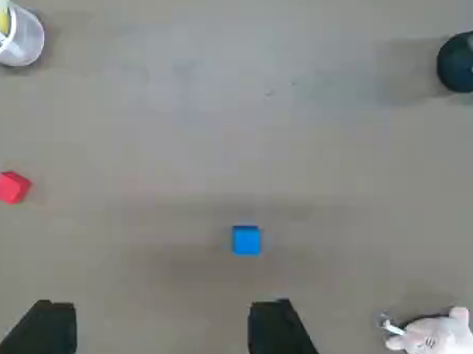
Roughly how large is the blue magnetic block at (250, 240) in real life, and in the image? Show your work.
Real span ~ 4.0 cm
Edges: (232, 240), (261, 240)
Apparent span = 261 - 232 = 29 px
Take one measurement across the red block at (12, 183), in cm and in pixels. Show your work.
Real span ~ 4.2 cm
Edges: (4, 200), (17, 174)
Apparent span = sqrt((17 - 4)**2 + (200 - 174)**2) = 29 px
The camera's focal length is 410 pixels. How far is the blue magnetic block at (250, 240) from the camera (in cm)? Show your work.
Depth = focal length * real span / apparent span = 410 * 4.0 / 29 = 56.6 cm
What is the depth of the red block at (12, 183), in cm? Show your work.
Depth = focal length * real span / apparent span = 410 * 4.2 / 29 = 59.4 cm
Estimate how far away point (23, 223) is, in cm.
62.3
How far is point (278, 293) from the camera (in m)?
0.621
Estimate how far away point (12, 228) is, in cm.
62.5
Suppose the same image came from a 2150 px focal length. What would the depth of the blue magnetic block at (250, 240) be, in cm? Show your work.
Depth = focal length * real span / apparent span = 2150 * 4.0 / 29 = 296.6 cm
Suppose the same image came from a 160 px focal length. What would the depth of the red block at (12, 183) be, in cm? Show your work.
Depth = focal length * real span / apparent span = 160 * 4.2 / 29 = 23.2 cm
